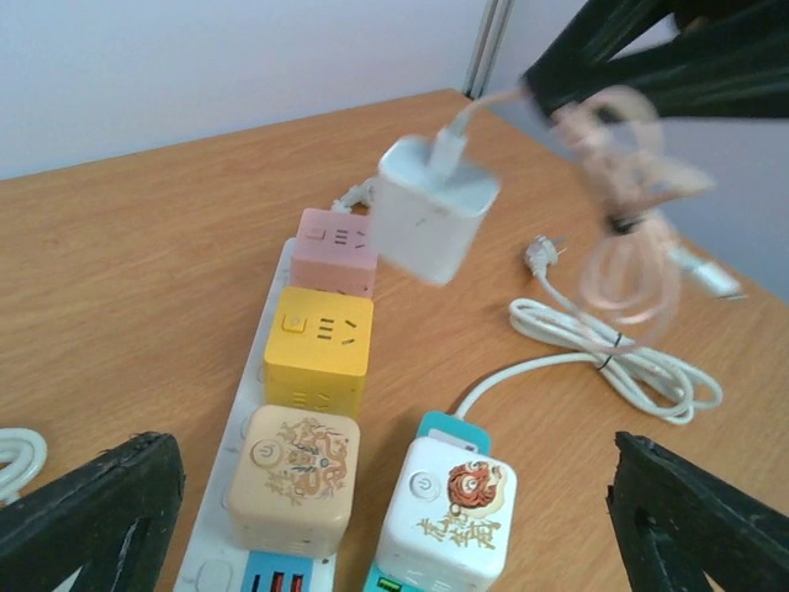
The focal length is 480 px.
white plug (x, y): (x=432, y=225)
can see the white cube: true
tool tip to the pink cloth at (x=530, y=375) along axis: not in frame
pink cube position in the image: (x=337, y=247)
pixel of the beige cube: (x=295, y=475)
